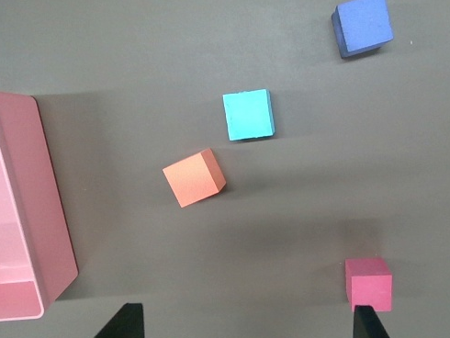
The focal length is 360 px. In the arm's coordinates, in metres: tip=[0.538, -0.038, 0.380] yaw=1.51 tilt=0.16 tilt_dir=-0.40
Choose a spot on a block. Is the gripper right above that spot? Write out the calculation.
Block: at (195, 178)
Where the gripper would land: (279, 158)
Error right in the image: about -0.113 m
Error up in the image: about -0.014 m
Image right, in the arm's axes = (cos(yaw), sin(yaw)) = (cos(1.51), sin(1.51)) = (0.061, 0.998)
Image up, in the arm's axes = (-sin(yaw), cos(yaw)) = (-0.998, 0.061)
Move = error right * image right + error up * image up = -0.113 * (0.061, 0.998) + (-0.014) * (-0.998, 0.061) = (0.007, -0.114) m
Target = tip + move = (0.538, -0.038) + (0.007, -0.114) = (0.545, -0.152) m
Length of the move = sqrt(0.007^2 + (-0.114)^2) = 0.114 m
Lined up (within 0.02 m)? 0.114 >= 0.02, so no
